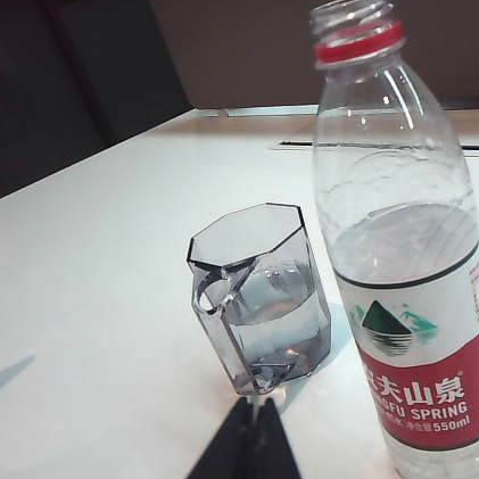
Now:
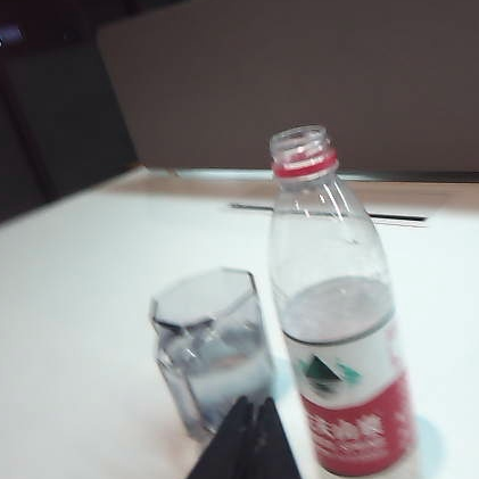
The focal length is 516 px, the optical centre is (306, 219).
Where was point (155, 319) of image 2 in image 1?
[190, 258]
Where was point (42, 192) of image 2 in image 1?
[104, 141]
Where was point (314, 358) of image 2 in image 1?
[375, 305]
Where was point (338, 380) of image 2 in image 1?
[406, 332]
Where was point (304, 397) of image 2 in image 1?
[364, 352]
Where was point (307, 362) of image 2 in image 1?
[367, 309]
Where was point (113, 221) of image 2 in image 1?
[164, 162]
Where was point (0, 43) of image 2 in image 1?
out of view
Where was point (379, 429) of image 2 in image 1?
[458, 392]
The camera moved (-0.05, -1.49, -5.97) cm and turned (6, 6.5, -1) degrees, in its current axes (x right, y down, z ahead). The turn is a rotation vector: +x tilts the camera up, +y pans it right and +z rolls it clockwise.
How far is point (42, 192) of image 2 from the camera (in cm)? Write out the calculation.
Same point in image 1: (104, 141)
Lens distortion: small
Without the rotation = (104, 141) rotated by (-6, -6.5, 1) degrees = (37, 189)
Shift in x = 37 - 42 = -5 px, too small to triangulate
Depth by eye: about 284.0 cm
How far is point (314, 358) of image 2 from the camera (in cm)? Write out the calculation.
Same point in image 1: (375, 305)
Lens distortion: small
Without the rotation = (375, 305) rotated by (-6, -6.5, 1) degrees = (315, 361)
Shift in y = 361 - 358 = 3 px, too small to triangulate
Depth by eye: about 26.0 cm
